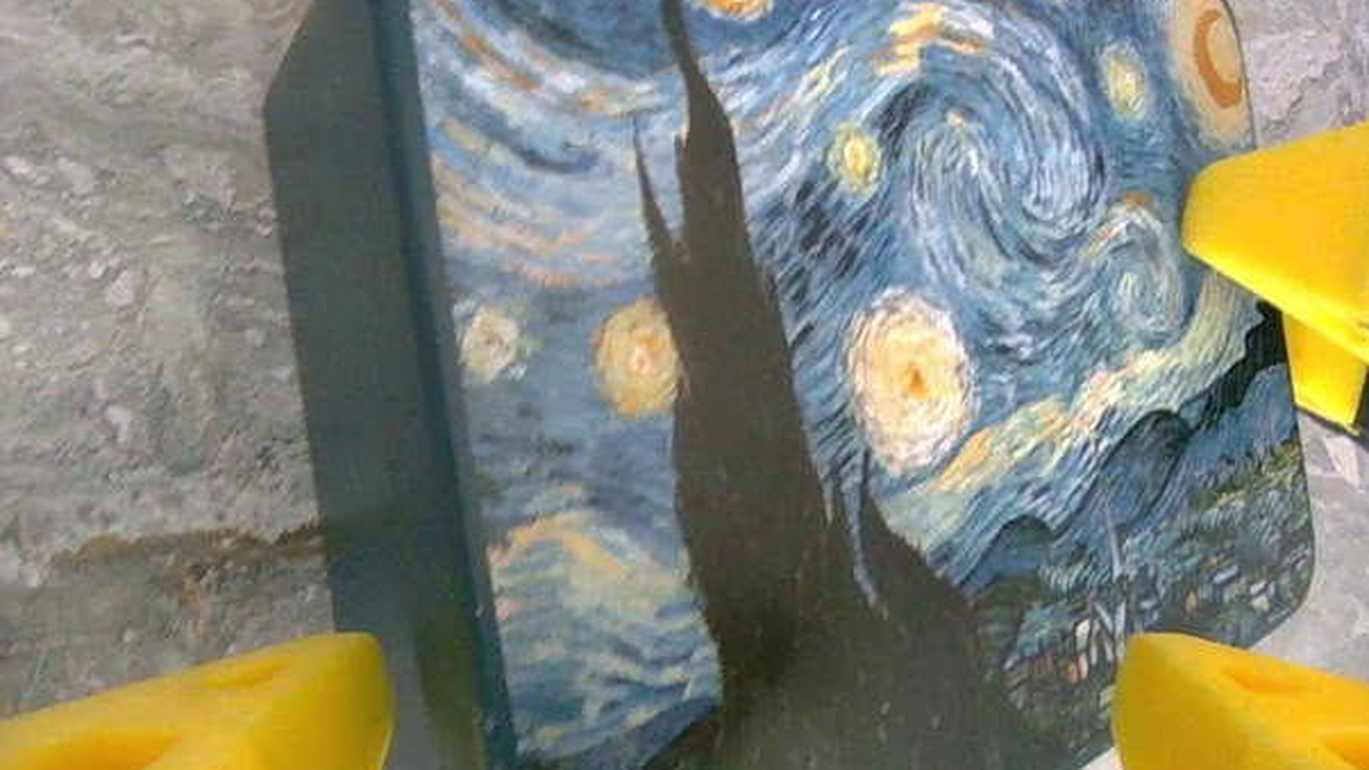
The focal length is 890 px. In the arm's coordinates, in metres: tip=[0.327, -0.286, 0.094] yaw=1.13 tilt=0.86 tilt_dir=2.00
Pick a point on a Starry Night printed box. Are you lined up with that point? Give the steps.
Starry Night printed box: pixel (784, 391)
Going straight down, the gripper lands at: (737, 681)
Offset right in the picture ~ 0.005 m
Offset up in the picture ~ 0.031 m
Picture right, in the arm's axes = (cos(yaw), sin(yaw)) = (cos(1.13), sin(1.13)) = (0.427, 0.904)
Picture up, in the arm's axes = (-sin(yaw), cos(yaw)) = (-0.904, 0.427)
Move = offset right * picture right + offset up * picture up = 0.005 * (0.427, 0.904) + 0.031 * (-0.904, 0.427) = (-0.026, 0.018) m
Goal = tip + move = (0.327, -0.286) + (-0.026, 0.018) = (0.301, -0.268) m
Length of the move = sqrt((-0.026)**2 + 0.018**2) = 0.032 m
Lined up (within 0.02 m)? 0.032 >= 0.02, so no
